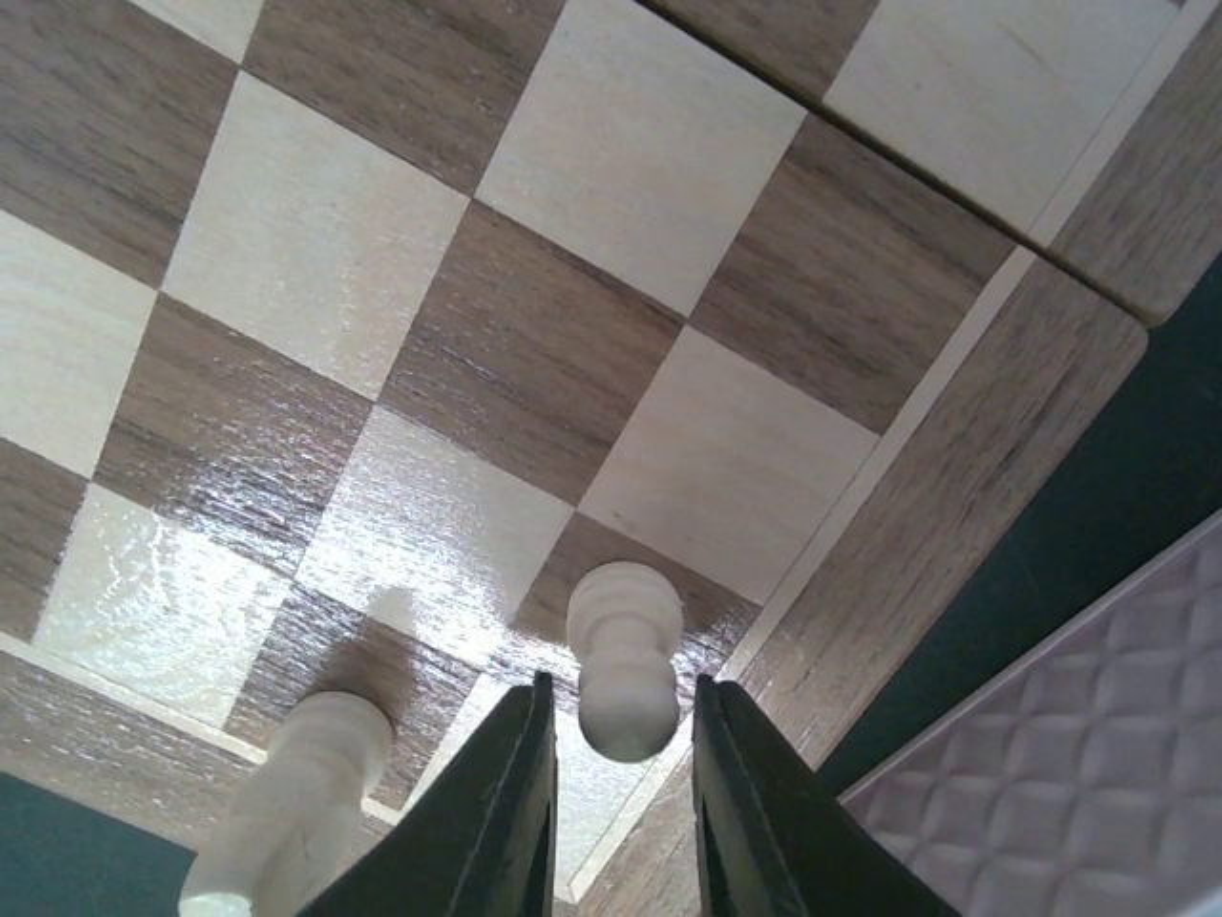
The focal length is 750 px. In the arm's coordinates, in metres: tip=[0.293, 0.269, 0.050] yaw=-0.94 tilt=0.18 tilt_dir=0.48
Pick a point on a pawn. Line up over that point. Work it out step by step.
Pawn: pixel (625, 610)
Going straight down, the gripper lands at: (625, 721)
Error right in the picture ≈ 0.000 m
Error up in the picture ≈ 0.012 m
Picture right, in the arm's axes = (cos(yaw), sin(yaw)) = (cos(-0.94), sin(-0.94)) = (0.590, -0.808)
Picture up, in the arm's axes = (-sin(yaw), cos(yaw)) = (0.808, 0.590)
Move = error right × picture right + error up × picture up = 0.000 × (0.590, -0.808) + 0.012 × (0.808, 0.590) = (0.010, 0.007) m
Goal = tip + move = (0.293, 0.269) + (0.010, 0.007) = (0.303, 0.276) m
Distance to move = √(0.010² + 0.007²) = 0.012 m
Lined up before the move (within 0.02 m)? 0.012 < 0.02, so yes
